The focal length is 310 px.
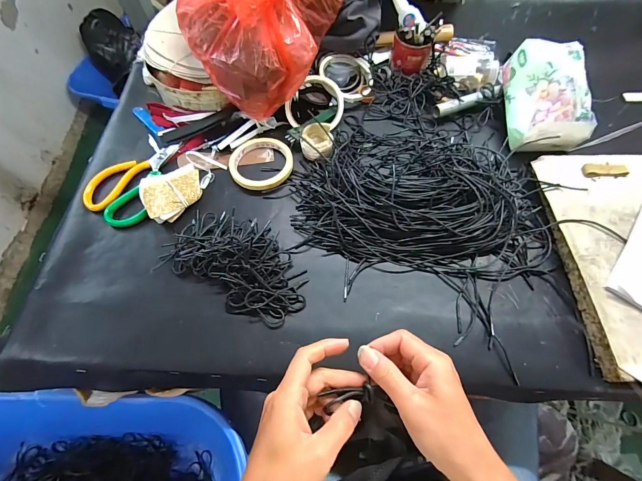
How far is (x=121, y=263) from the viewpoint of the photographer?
42.0 cm

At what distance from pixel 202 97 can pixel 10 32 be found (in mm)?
1227

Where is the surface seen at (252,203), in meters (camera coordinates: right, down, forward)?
(-0.099, -0.053, 0.455)

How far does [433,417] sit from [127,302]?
370 millimetres

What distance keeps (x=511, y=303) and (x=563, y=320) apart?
60mm

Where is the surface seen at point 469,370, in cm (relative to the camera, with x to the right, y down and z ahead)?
(17.0, 14.9, 35.9)

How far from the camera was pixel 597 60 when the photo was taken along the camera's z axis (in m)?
0.57

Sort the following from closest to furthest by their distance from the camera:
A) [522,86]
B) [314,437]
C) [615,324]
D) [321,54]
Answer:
[314,437], [615,324], [522,86], [321,54]

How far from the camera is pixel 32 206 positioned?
1.22 metres

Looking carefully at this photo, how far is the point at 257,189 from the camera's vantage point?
458 millimetres

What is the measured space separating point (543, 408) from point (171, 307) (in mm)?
998

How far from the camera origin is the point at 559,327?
37.3cm

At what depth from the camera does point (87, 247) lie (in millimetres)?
422

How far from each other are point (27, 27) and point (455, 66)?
5.111 ft

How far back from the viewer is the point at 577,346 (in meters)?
0.36

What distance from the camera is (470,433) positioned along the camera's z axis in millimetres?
221

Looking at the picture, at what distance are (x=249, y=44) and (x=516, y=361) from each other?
1.642 ft

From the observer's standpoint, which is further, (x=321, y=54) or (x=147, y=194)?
(x=321, y=54)

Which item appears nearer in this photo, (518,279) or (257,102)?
(518,279)

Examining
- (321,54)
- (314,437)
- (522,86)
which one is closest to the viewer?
(314,437)

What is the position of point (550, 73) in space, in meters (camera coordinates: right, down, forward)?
(0.319, -0.232, 0.437)

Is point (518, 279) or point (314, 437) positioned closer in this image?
point (314, 437)

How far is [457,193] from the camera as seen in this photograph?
1.378ft
